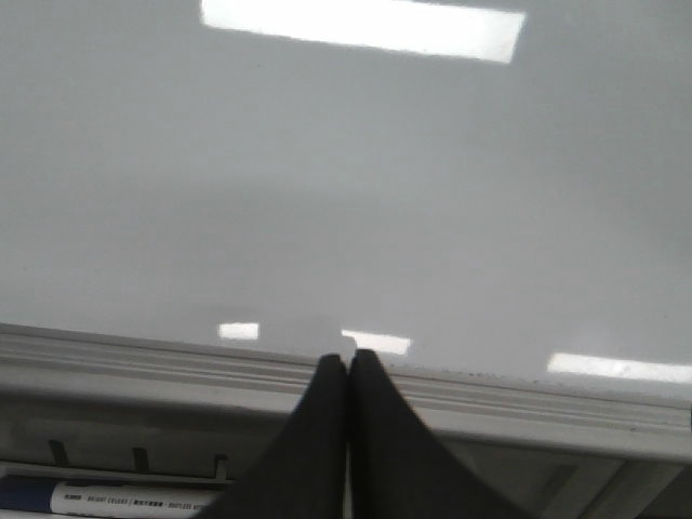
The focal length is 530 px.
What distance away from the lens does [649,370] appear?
190mm

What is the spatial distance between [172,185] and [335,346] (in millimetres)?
78

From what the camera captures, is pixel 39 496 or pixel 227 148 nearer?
pixel 227 148

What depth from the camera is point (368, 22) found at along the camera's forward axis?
0.19m

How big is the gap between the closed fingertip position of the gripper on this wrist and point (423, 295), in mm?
76

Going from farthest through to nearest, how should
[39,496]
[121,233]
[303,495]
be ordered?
[39,496], [121,233], [303,495]

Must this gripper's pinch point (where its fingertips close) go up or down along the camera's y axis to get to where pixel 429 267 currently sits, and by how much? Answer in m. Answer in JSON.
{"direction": "up", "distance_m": 0.025}

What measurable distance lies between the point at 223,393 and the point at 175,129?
0.09 meters

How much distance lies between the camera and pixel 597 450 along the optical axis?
0.572 ft

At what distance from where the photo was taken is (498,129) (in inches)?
7.64

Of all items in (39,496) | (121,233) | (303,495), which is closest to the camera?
(303,495)

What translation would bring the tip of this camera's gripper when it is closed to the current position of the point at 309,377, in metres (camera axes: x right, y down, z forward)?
(-0.014, 0.010, 0.055)

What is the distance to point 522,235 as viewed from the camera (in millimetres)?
193

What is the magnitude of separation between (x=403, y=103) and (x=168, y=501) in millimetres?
225

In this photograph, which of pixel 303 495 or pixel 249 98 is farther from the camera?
pixel 249 98

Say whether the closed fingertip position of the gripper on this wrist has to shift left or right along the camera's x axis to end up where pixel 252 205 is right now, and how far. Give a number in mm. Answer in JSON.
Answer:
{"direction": "left", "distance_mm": 35}

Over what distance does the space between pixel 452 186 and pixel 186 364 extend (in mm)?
109

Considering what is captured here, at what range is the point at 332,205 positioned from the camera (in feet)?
0.61

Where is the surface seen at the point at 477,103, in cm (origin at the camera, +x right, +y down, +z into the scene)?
(4.6, -5.3, 19.3)

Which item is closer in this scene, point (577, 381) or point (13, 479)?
point (577, 381)

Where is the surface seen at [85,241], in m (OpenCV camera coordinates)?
(-0.087, -0.002, 0.176)

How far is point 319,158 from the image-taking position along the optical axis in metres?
0.19

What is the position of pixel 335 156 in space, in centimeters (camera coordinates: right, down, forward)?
(-0.5, -3.3, 18.7)

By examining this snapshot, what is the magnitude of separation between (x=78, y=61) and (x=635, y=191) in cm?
20.2

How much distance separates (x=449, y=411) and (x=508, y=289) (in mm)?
49

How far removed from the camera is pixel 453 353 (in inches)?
7.27

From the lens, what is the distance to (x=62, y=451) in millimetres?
272
